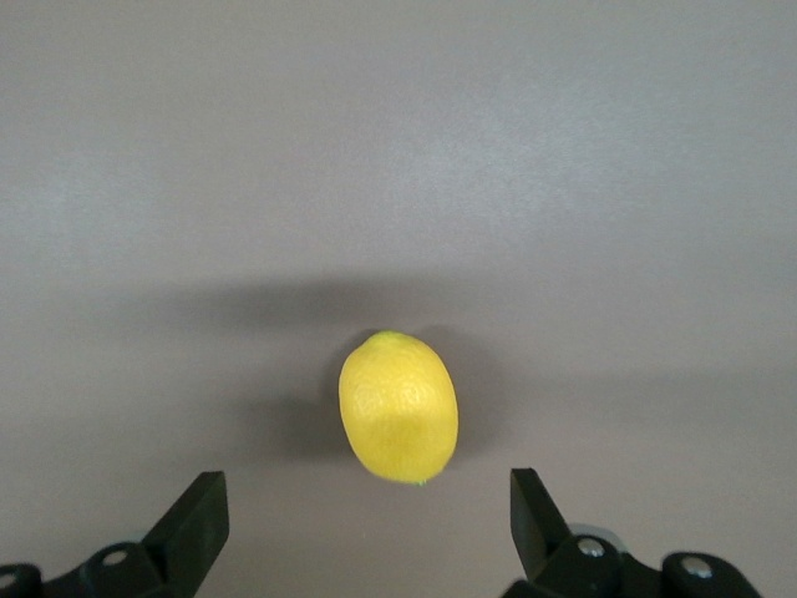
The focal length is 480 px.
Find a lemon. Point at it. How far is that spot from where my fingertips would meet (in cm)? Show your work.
Where the fingertips would meet: at (369, 476), depth ≈ 16.4 cm
Lemon: at (396, 389), depth ≈ 24.7 cm
Forward = object depth - fingertip depth = 24.7 - 16.4 = 8.3 cm
Right of the fingertips ≈ 0.8 cm
Down from the fingertips ≈ -1.5 cm
Distance = sqrt(forward^2 + right^2 + down^2) = sqrt(8.3^2 + 0.8^2 + (-1.5)^2) = 8.5 cm
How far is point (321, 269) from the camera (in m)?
0.29
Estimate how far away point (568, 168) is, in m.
0.27
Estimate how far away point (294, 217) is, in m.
0.29
